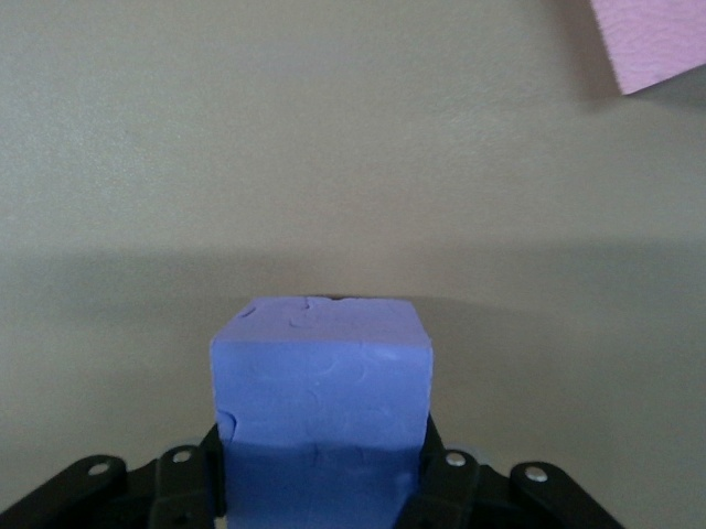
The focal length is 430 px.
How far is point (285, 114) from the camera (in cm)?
18.0
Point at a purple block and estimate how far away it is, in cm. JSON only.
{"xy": [322, 379], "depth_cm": 11.4}
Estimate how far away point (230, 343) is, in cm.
11.3
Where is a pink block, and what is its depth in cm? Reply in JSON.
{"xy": [655, 38], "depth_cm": 16.4}
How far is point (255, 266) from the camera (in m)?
0.189
